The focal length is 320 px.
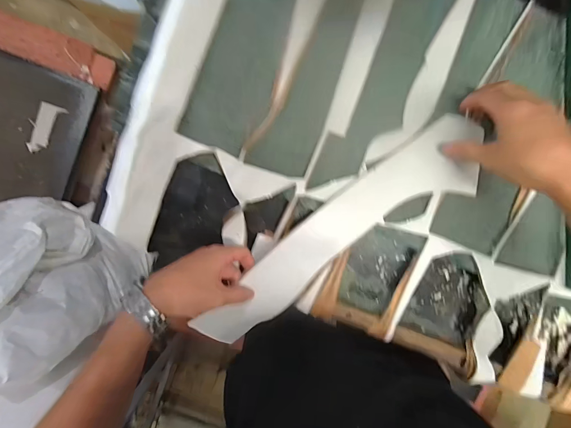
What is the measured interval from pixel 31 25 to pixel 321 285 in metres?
1.599

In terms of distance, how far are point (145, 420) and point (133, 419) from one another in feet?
0.204

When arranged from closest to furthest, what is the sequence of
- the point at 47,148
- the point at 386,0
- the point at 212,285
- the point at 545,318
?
the point at 212,285, the point at 386,0, the point at 545,318, the point at 47,148

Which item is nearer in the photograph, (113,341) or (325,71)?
(113,341)

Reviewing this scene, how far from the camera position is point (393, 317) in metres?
0.456

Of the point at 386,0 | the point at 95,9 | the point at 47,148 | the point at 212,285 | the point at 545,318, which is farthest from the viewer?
the point at 47,148

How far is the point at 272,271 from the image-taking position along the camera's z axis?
0.430 m

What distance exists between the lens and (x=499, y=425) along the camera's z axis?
1.630 meters

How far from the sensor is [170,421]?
1.594 metres

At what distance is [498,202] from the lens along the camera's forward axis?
442 millimetres

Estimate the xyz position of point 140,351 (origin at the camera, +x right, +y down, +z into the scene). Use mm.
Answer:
(-145, 137, 315)

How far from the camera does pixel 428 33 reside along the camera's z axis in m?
0.406

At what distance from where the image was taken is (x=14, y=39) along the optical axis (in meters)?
1.360

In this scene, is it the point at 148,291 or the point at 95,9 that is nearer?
the point at 148,291

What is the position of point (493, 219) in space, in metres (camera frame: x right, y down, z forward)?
(0.294, 0.008, 0.446)

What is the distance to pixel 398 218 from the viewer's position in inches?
17.26

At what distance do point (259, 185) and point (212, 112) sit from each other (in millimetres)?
117

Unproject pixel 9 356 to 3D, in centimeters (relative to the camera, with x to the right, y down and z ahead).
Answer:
(-70.3, 36.4, 80.4)

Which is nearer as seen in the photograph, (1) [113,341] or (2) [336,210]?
(1) [113,341]

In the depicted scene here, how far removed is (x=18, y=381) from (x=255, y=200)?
886 mm

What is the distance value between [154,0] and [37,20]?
1534 millimetres

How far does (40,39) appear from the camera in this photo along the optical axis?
1.290 metres

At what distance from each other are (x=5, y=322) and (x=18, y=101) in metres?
0.910
